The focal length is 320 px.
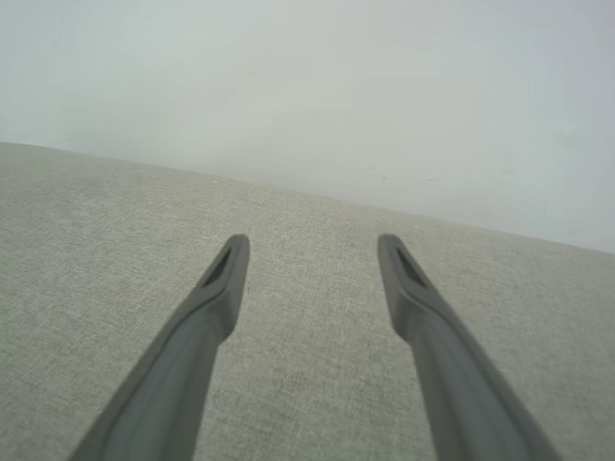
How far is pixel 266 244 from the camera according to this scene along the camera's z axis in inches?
9.93

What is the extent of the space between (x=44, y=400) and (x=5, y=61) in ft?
2.78

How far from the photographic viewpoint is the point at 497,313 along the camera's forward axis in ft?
0.68

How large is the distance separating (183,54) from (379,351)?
549 mm

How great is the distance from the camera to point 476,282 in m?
0.23

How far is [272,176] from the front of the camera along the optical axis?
0.57m

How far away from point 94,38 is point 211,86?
0.24 meters

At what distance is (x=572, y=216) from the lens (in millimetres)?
448

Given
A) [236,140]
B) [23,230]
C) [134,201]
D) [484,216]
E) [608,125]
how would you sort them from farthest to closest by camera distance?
[236,140]
[484,216]
[608,125]
[134,201]
[23,230]

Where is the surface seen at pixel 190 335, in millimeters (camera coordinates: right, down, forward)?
(-27, 24, 73)

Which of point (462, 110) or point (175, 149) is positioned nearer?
point (462, 110)

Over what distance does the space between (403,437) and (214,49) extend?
1.812 ft

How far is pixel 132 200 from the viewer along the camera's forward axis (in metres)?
0.30

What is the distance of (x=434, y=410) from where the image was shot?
65 mm

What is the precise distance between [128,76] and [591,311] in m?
0.71

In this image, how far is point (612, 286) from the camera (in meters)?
0.25

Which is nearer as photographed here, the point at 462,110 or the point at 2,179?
the point at 2,179

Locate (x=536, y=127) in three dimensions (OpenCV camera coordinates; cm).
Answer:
(30.4, -13.7, 41.3)

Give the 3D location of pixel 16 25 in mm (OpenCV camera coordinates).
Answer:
(-570, -402, 589)

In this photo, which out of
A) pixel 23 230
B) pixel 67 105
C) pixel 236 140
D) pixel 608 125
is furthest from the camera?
pixel 67 105

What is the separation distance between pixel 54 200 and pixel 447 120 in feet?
1.55

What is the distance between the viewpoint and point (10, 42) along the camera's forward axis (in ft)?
2.02
